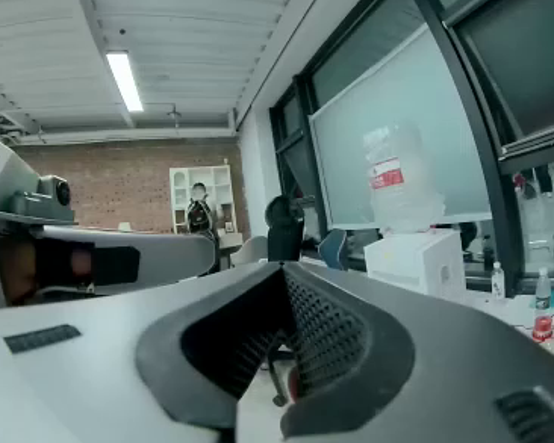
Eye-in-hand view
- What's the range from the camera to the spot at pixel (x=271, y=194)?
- ~3.30m
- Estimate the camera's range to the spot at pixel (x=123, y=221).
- ~3.45m
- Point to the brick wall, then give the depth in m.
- (x=109, y=189), 3.37m
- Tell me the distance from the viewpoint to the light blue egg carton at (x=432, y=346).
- no light blue egg carton visible
